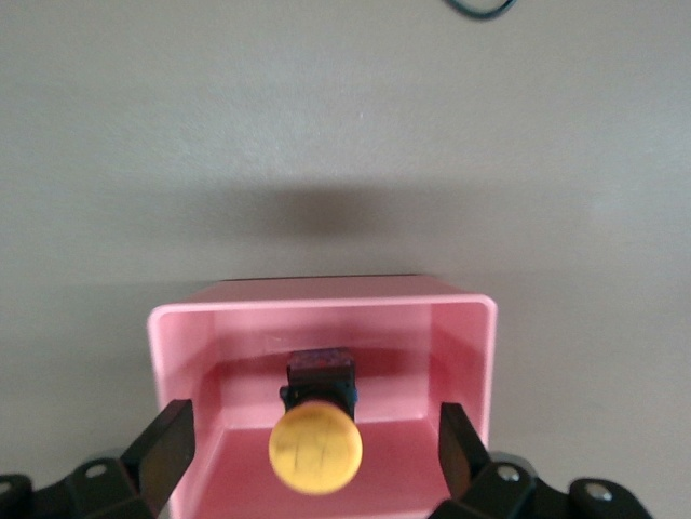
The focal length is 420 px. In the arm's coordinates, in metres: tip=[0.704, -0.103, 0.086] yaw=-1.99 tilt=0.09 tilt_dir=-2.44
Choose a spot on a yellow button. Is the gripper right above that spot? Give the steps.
Yellow button: pixel (315, 442)
Spot straight below the gripper: (320, 404)
Gap right in the picture ≈ -0.002 m
Gap up in the picture ≈ -0.012 m
Picture right, in the arm's axes = (cos(yaw), sin(yaw)) = (cos(-1.99), sin(-1.99)) = (-0.407, -0.913)
Picture up, in the arm's axes = (-sin(yaw), cos(yaw)) = (0.913, -0.407)
Move = gap right × picture right + gap up × picture up = -0.002 × (-0.407, -0.913) + (-0.012) × (0.913, -0.407) = (-0.010, 0.007) m
New position = tip + move = (0.704, -0.103) + (-0.010, 0.007) = (0.694, -0.096) m
Length of the move = √((-0.010)² + 0.007²) = 0.012 m
Lined up (within 0.02 m)? 0.012 < 0.02, so yes
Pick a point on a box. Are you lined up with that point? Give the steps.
Box: pixel (418, 335)
Spot straight below the gripper: (320, 404)
Gap right in the picture ≈ 0.061 m
Gap up in the picture ≈ 0.000 m
Picture right, in the arm's axes = (cos(yaw), sin(yaw)) = (cos(-1.99), sin(-1.99)) = (-0.407, -0.913)
Picture up, in the arm's axes = (-sin(yaw), cos(yaw)) = (0.913, -0.407)
Move = gap right × picture right + gap up × picture up = 0.061 × (-0.407, -0.913) + 0.000 × (0.913, -0.407) = (-0.025, -0.056) m
New position = tip + move = (0.704, -0.103) + (-0.025, -0.056) = (0.679, -0.159) m
Length of the move = √((-0.025)² + (-0.056)²) = 0.061 m
Lined up (within 0.02 m)? 0.061 ≥ 0.02, so no
